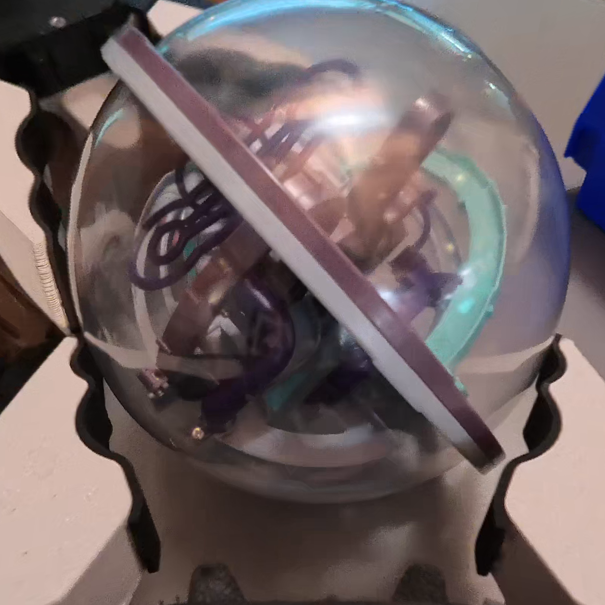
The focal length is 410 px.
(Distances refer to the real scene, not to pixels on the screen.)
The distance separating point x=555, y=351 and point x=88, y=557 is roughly 114 mm.
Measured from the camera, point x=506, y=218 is 94 mm away.
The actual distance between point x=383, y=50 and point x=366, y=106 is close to 17 mm.
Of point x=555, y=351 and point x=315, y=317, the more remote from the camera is point x=555, y=351.
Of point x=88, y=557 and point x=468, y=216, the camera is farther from point x=468, y=216.
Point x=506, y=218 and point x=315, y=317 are 49 mm apart.
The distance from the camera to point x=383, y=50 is 99 mm.
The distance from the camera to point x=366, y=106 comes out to 92 mm.
